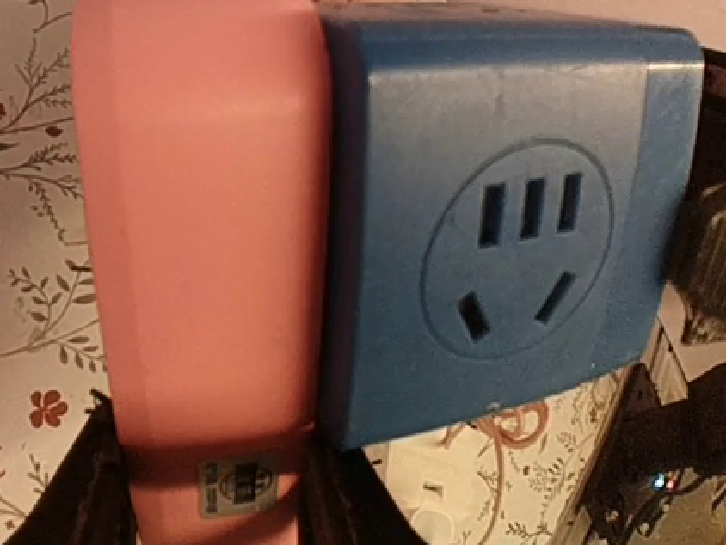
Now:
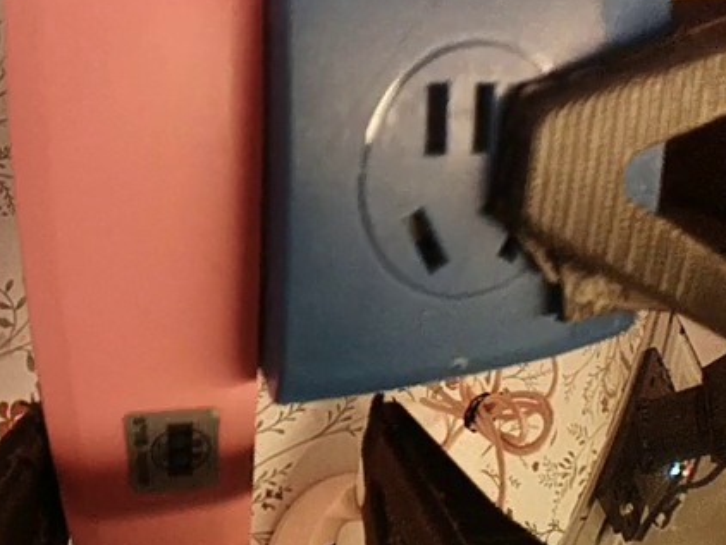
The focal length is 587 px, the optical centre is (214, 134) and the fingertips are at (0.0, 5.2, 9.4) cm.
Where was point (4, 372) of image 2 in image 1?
[38, 363]
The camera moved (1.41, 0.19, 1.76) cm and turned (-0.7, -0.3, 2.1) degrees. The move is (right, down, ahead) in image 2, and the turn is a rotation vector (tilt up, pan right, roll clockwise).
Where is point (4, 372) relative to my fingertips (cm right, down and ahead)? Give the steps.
In image 1: (38, 363)
Lens distortion: too large to triangulate
Depth: about 20.5 cm
Right of the camera: about -8.2 cm
Down from the camera: about 9.2 cm
From the fingertips = (right, down, depth) - fingertips = (-8.2, 9.2, 20.5) - (0.0, 5.2, 9.4) = (-8.2, 4.0, 11.1) cm
Between the fingers? no
